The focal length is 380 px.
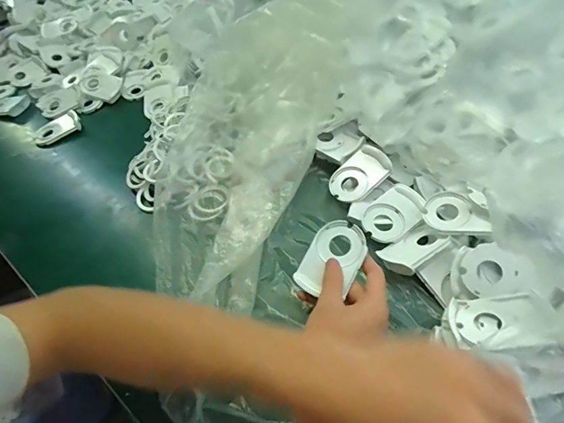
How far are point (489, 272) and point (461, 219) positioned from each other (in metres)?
0.067

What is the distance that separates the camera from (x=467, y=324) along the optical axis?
0.360m

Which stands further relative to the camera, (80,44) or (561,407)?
(80,44)

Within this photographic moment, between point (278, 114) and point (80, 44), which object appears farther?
point (80, 44)

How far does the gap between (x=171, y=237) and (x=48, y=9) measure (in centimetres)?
79.0

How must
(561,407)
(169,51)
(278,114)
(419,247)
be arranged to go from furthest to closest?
1. (169,51)
2. (278,114)
3. (419,247)
4. (561,407)

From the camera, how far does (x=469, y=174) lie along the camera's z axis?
18.18 inches

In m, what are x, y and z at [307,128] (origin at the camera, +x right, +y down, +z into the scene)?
(0.034, -0.110, 0.497)

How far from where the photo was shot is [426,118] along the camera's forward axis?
51.3 cm

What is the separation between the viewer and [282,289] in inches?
17.10

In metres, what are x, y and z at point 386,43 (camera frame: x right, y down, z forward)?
(0.162, -0.262, 0.585)

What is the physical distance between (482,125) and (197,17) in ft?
1.759

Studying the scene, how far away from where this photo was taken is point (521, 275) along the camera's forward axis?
1.219 feet

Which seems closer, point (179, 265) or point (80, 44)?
point (179, 265)

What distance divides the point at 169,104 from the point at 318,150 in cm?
31.1

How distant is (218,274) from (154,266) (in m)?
0.087

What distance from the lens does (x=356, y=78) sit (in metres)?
0.584

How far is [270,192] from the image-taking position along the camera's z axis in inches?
19.12

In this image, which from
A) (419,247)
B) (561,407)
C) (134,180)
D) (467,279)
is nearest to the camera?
(561,407)

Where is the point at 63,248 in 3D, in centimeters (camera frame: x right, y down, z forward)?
(-30.1, 5.1, 51.7)

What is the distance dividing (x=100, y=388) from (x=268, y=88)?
0.965m

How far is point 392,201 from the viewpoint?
479mm

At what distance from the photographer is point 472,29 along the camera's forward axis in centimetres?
54.8
